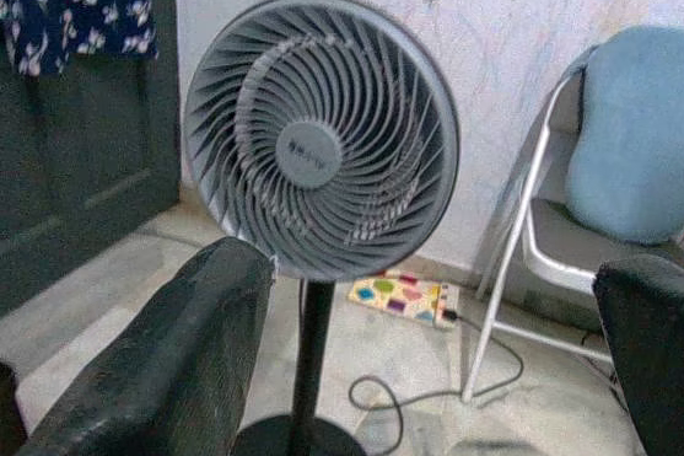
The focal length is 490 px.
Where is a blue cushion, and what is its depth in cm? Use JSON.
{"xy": [656, 82], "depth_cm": 98.4}
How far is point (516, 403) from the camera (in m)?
1.082
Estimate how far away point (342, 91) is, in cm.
43.1
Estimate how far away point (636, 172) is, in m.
1.010
